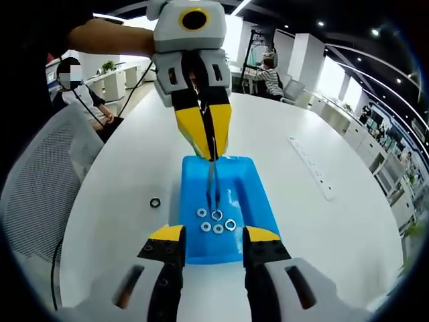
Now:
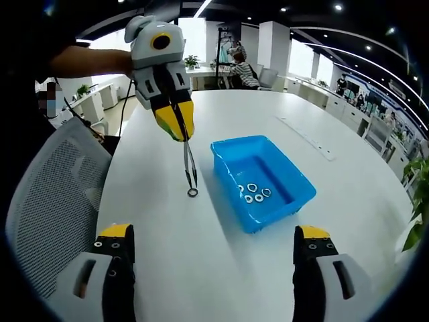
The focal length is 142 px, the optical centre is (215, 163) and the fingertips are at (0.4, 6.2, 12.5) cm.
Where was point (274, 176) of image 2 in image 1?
[248, 208]
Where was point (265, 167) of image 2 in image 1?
[243, 195]
